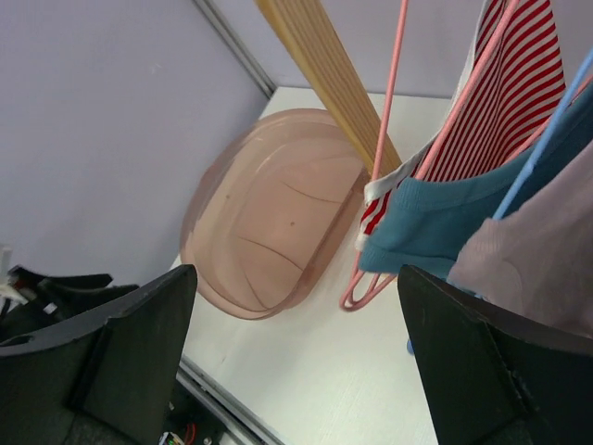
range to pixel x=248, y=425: 63.1 cm
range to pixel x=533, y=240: 19.2 cm
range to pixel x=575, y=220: 20.8 cm
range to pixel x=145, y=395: 10.0 cm
